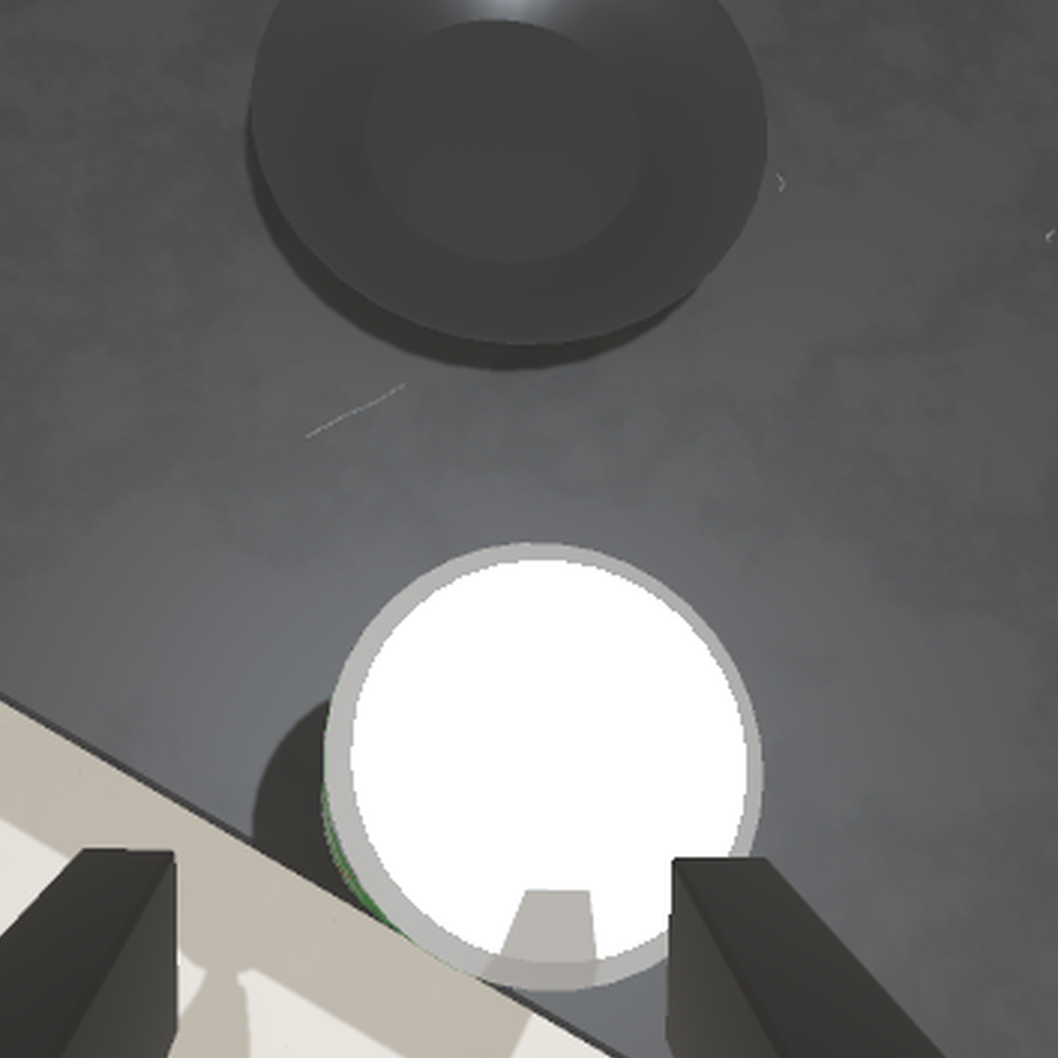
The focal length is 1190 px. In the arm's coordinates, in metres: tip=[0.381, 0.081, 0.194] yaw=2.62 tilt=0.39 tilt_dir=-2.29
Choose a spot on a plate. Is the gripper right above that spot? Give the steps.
Plate: at (511, 154)
Going straight down, the gripper lands at: (363, 905)
Gap right in the picture: about 0.037 m
Gap up in the picture: about 0.205 m
Picture right, in the arm's axes = (cos(yaw), sin(yaw)) = (cos(2.62), sin(2.62)) = (-0.867, 0.498)
Picture up, in the arm's axes = (-sin(yaw), cos(yaw)) = (-0.498, -0.867)
Move = gap right * picture right + gap up * picture up = 0.037 * (-0.867, 0.498) + 0.205 * (-0.498, -0.867) = (-0.134, -0.159) m
New position = tip + move = (0.381, 0.081) + (-0.134, -0.159) = (0.247, -0.078) m
Distance to move = sqrt((-0.134)^2 + (-0.159)^2) = 0.208 m
Lined up (within 0.02 m)? 0.208 >= 0.02, so no
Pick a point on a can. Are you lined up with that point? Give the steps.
Can: at (537, 762)
Going straight down, the gripper lands at: (363, 905)
Gap right in the picture: about 0.020 m
Gap up in the picture: about 0.023 m
Picture right, in the arm's axes = (cos(yaw), sin(yaw)) = (cos(2.62), sin(2.62)) = (-0.867, 0.498)
Picture up, in the arm's axes = (-sin(yaw), cos(yaw)) = (-0.498, -0.867)
Move = gap right * picture right + gap up * picture up = 0.020 * (-0.867, 0.498) + 0.023 * (-0.498, -0.867) = (-0.029, -0.010) m
New position = tip + move = (0.381, 0.081) + (-0.029, -0.010) = (0.352, 0.071) m
Distance to move = sqrt((-0.029)^2 + (-0.010)^2) = 0.031 m
Lined up (within 0.02 m)? 0.031 >= 0.02, so no
